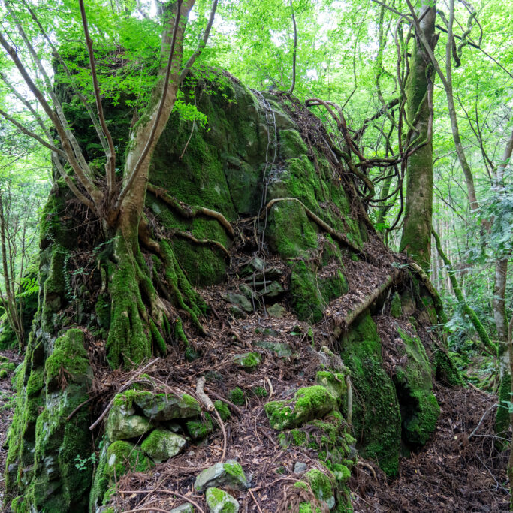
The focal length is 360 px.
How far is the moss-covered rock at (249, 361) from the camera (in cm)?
443.0
